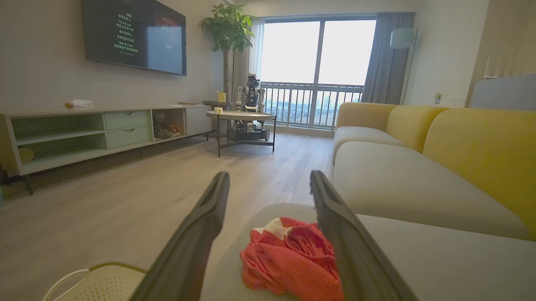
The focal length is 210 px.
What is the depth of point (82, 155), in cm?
149.6
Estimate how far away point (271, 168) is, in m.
2.008
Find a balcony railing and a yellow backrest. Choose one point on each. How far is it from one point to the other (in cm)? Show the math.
Balcony railing: at (304, 103), depth ≈ 411.9 cm
Yellow backrest: at (410, 119), depth ≈ 181.9 cm
Gap across the image ≈ 94.5 cm
Depth gap = 411.9 − 181.9 = 230.0 cm
Total distance = √(gap across the image² + depth gap²) = √(94.5² + 230.0²) = 248.7 cm
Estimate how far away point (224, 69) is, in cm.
346.0
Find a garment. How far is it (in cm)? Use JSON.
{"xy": [287, 256], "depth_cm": 30.8}
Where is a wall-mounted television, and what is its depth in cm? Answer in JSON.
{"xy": [135, 28], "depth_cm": 195.3}
